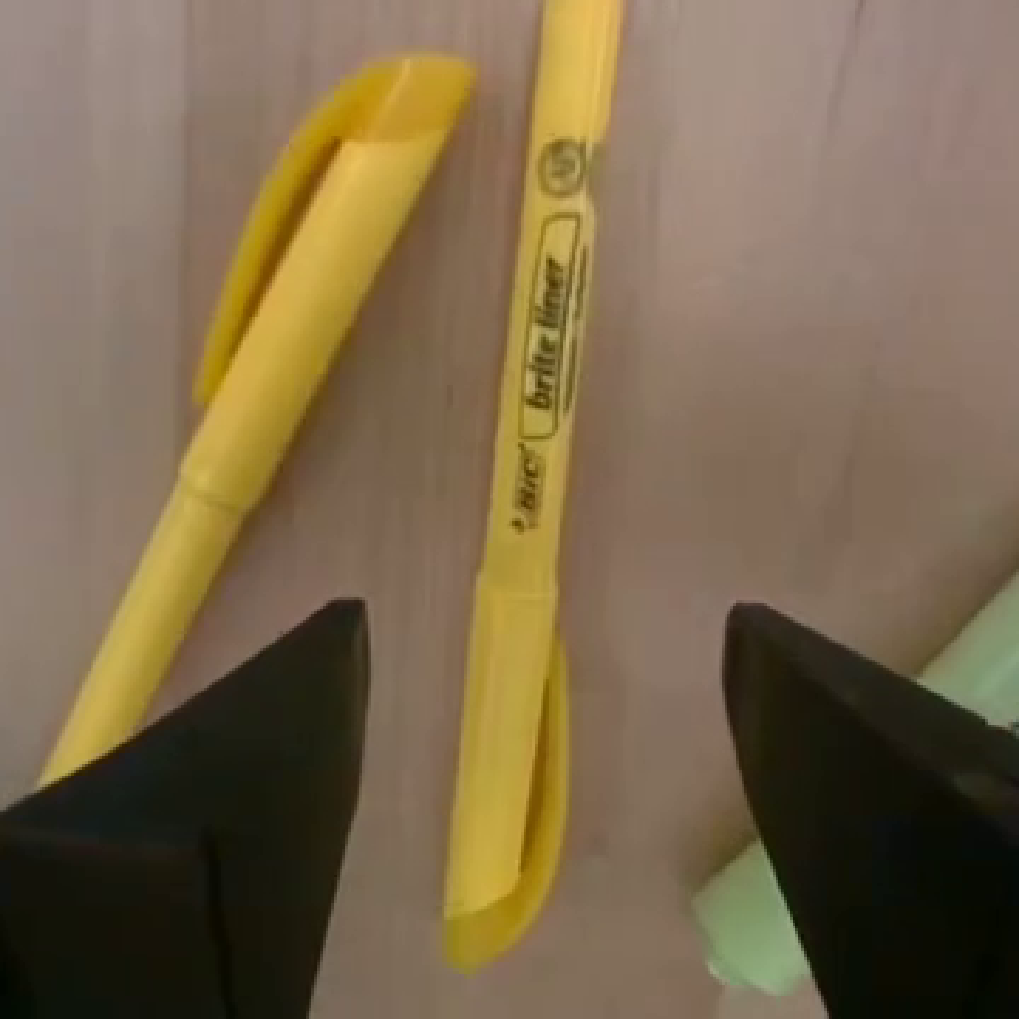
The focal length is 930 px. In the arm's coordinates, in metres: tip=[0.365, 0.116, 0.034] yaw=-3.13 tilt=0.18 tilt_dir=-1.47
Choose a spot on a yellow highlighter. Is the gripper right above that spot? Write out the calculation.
Yellow highlighter: at (360, 154)
Going straight down, the gripper lands at: (546, 615)
Gap right in the picture ≈ -0.024 m
Gap up in the picture ≈ 0.060 m
Picture right, in the arm's axes = (cos(yaw), sin(yaw)) = (cos(-3.13), sin(-3.13)) = (-1.000, -0.012)
Picture up, in the arm's axes = (-sin(yaw), cos(yaw)) = (0.012, -1.000)
Move = gap right · picture right + gap up · picture up = -0.024 · (-1.000, -0.012) + 0.060 · (0.012, -1.000) = (0.025, -0.060) m
Target = tip + move = (0.365, 0.116) + (0.025, -0.060) = (0.390, 0.056) m
Length of the move = √(0.025² + (-0.060)²) = 0.065 m
Lined up (within 0.02 m)? 0.065 ≥ 0.02, so no
